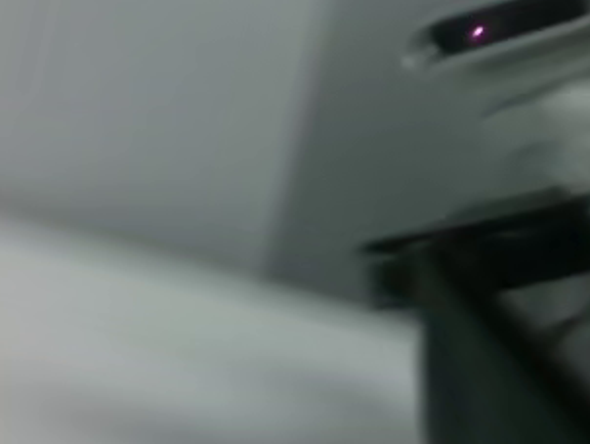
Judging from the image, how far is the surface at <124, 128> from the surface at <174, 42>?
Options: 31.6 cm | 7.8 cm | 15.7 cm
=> 7.8 cm
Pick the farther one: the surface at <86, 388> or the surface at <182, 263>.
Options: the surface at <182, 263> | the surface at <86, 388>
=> the surface at <182, 263>
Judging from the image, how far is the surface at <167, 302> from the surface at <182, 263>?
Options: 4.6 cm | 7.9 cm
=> 7.9 cm
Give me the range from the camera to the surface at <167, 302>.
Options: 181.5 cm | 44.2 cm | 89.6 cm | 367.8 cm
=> 89.6 cm
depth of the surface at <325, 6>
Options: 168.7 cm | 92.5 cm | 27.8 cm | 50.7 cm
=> 92.5 cm
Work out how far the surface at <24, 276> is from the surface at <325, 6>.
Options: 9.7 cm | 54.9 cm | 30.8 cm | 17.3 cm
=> 30.8 cm
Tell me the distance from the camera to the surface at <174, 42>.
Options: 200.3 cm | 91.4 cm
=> 91.4 cm
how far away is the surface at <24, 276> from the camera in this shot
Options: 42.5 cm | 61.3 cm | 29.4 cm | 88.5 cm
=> 88.5 cm
